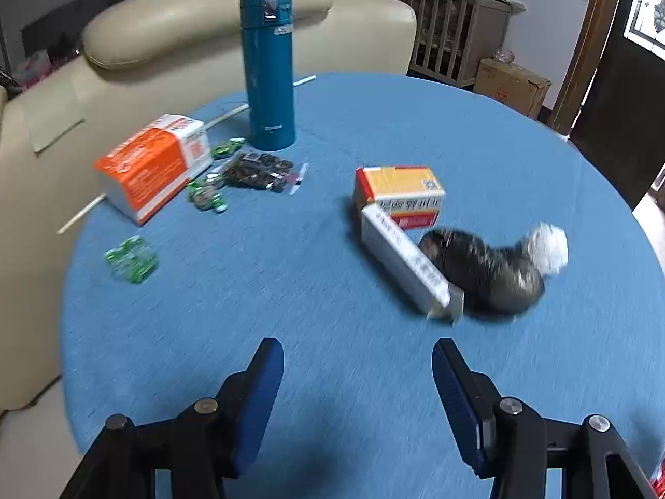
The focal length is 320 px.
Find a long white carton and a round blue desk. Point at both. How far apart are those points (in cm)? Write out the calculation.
Long white carton: pixel (408, 265), depth ~ 24.7 cm
Round blue desk: pixel (356, 322), depth ~ 26.0 cm
Difference in the image plane ~ 6.2 cm
Depth difference = 26.0 - 24.7 = 1.3 cm
Total distance = sqrt(difference in the image plane**2 + depth difference**2) = sqrt(6.2**2 + 1.3**2) = 6.3 cm
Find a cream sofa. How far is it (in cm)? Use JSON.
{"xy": [190, 22], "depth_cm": 35.7}
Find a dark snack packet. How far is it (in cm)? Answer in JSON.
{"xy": [255, 169], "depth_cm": 35.0}
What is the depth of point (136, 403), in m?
0.193
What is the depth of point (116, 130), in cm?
40.2
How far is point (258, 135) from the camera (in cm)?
39.1
